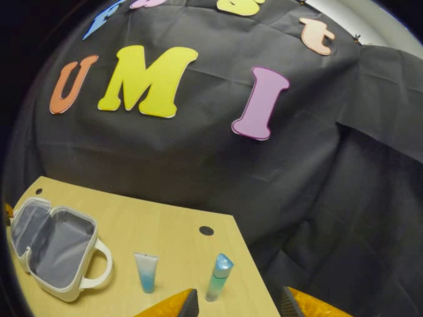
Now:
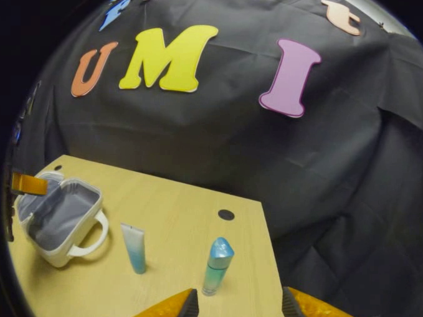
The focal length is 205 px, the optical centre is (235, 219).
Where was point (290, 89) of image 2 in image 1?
[259, 115]
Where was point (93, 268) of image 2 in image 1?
[107, 294]
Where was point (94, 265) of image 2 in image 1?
[103, 292]
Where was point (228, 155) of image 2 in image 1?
[203, 175]
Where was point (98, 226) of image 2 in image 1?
[98, 255]
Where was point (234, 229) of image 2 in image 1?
[216, 243]
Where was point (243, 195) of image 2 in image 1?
[216, 211]
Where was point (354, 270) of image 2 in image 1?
[322, 267]
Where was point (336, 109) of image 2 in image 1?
[297, 130]
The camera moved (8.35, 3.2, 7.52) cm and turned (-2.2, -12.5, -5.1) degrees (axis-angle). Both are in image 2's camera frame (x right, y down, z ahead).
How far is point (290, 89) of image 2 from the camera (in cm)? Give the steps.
In image 1: (259, 115)
Lens distortion: too large to triangulate
Depth ≈ 50.1 cm
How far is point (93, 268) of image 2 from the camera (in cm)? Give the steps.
In image 1: (107, 294)
Lens distortion: too large to triangulate
Depth ≈ 33.9 cm
